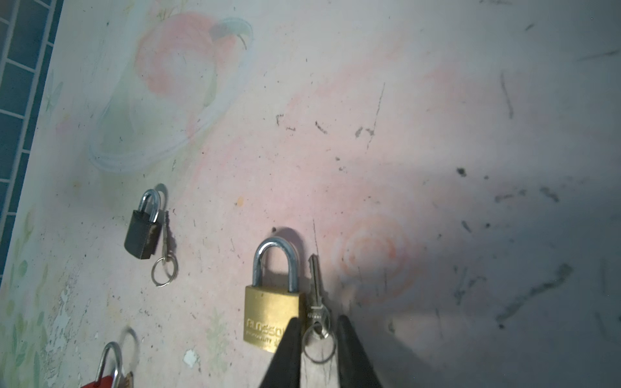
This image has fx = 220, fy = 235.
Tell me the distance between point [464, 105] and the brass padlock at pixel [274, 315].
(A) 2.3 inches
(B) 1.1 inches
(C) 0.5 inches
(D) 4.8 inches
(D)
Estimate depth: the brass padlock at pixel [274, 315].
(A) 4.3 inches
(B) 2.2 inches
(A)
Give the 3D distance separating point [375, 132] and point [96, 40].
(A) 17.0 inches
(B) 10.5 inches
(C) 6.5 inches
(A)
